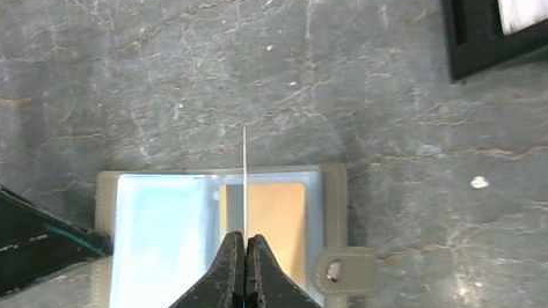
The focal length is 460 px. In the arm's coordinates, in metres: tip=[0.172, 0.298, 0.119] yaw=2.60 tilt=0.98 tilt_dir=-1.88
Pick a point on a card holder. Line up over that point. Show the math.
Card holder: at (162, 244)
Where the gripper would land: (305, 236)
Gap right in the picture ≈ -0.085 m
Gap up in the picture ≈ -0.006 m
Picture right, in the arm's axes = (cos(yaw), sin(yaw)) = (cos(2.60), sin(2.60)) = (-0.857, 0.516)
Picture up, in the arm's axes = (-sin(yaw), cos(yaw)) = (-0.516, -0.857)
Move = gap right × picture right + gap up × picture up = -0.085 × (-0.857, 0.516) + (-0.006) × (-0.516, -0.857) = (0.076, -0.039) m
Goal = tip + move = (0.172, 0.298) + (0.076, -0.039) = (0.248, 0.259) m
Distance to move = √(0.076² + (-0.039)²) = 0.085 m
Already lined up (within 0.02 m)? 0.085 ≥ 0.02, so no
